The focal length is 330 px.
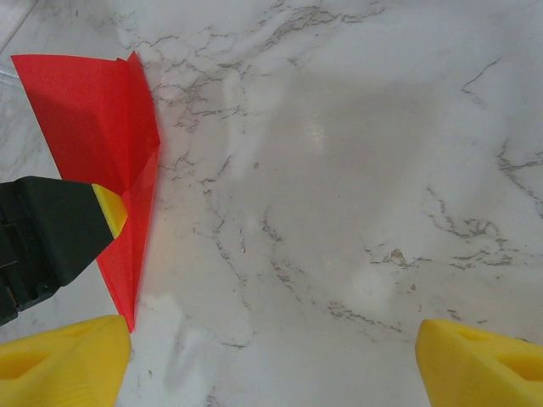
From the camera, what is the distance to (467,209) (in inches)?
4.44

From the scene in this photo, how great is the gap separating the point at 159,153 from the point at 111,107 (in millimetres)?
57

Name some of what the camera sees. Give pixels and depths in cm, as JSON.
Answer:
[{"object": "paper", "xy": [94, 111], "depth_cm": 23.8}]

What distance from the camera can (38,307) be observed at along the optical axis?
0.352 metres

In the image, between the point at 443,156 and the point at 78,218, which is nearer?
the point at 443,156

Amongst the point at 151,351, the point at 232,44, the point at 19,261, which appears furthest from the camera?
the point at 151,351

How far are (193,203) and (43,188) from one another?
7.9cm

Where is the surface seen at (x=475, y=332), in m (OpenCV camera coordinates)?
(0.049, 0.031, 0.080)

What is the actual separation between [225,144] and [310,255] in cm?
8.3

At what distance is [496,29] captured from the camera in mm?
112

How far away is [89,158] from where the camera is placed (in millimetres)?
233

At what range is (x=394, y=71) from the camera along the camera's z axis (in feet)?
0.436

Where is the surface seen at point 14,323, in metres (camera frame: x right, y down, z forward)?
(-0.305, 0.140, 0.394)

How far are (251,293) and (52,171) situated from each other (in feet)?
1.022

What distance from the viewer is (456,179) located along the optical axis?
4.55 inches

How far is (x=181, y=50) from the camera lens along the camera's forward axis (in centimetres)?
22.8

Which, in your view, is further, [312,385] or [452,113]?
[312,385]

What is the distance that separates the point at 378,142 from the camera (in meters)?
0.134
